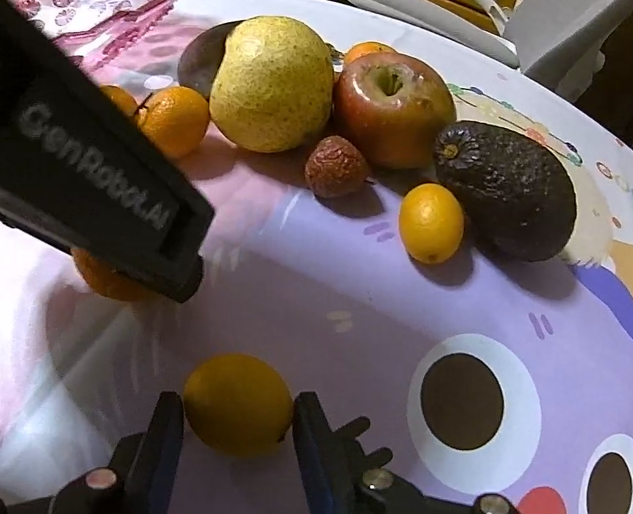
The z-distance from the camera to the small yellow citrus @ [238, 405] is eleven centimetres.
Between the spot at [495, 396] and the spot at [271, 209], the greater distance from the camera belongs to the spot at [271, 209].
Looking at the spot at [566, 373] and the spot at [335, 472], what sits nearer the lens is the spot at [335, 472].
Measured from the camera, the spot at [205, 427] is eleven centimetres away.
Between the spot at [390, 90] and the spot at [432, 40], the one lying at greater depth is the spot at [432, 40].
